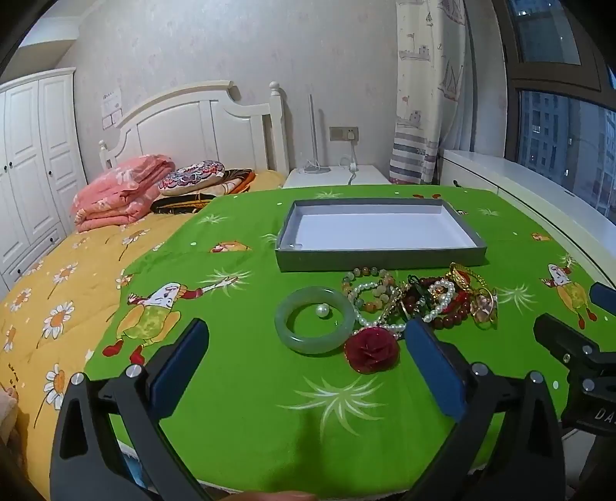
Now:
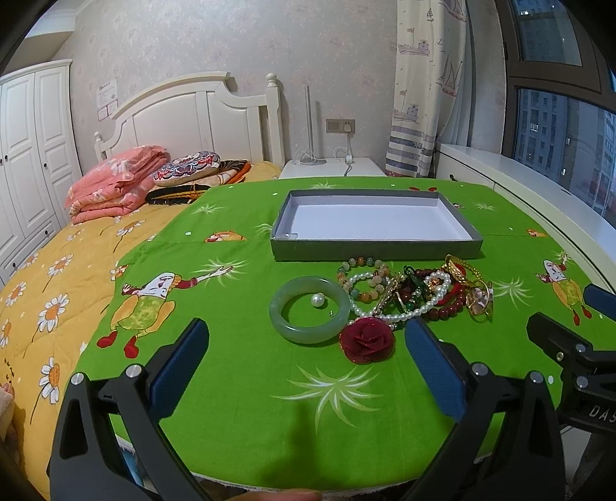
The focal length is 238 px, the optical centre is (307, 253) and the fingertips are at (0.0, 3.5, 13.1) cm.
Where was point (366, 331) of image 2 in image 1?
[371, 340]
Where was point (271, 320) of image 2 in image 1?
[276, 330]
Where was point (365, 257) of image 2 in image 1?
[369, 266]
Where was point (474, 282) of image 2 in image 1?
[478, 290]
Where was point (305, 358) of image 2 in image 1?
[310, 369]
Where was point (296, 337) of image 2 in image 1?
[301, 347]
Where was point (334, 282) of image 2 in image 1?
[339, 292]
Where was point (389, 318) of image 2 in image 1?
[393, 327]
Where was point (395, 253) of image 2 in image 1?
[399, 262]
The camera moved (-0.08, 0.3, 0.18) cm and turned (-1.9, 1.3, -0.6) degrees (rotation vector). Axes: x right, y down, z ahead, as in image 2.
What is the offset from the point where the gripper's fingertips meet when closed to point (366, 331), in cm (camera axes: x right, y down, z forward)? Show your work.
In image 1: (371, 340)
Lens distortion: small
Corrected for the turn = (371, 340) rotated by (1.9, -1.3, 0.6) degrees = (364, 331)
Disparity in x = 364 − 366 = -2 px, too small to triangulate
Depth by eye ≈ 18.7 cm
Right of the camera ≈ 5.0 cm
Down from the camera ≈ 6.5 cm
Offset = (right, down, depth) − fingertips = (5.0, 6.5, 18.7) − (0.0, 3.5, 13.1) = (5.0, 3.0, 5.6) cm
Between the fingers? no
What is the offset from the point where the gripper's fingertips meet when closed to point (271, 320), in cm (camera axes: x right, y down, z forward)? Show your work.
In image 1: (276, 330)
Lens distortion: small
Corrected for the turn = (276, 330) rotated by (1.9, -1.3, 0.6) degrees = (270, 321)
Disparity in x = 270 − 271 = -1 px, too small to triangulate
Depth by eye ≈ 21.5 cm
Right of the camera ≈ -3.4 cm
Down from the camera ≈ 6.2 cm
Offset = (right, down, depth) − fingertips = (-3.4, 6.2, 21.5) − (0.0, 3.5, 13.1) = (-3.4, 2.7, 8.4) cm
Between the fingers? no
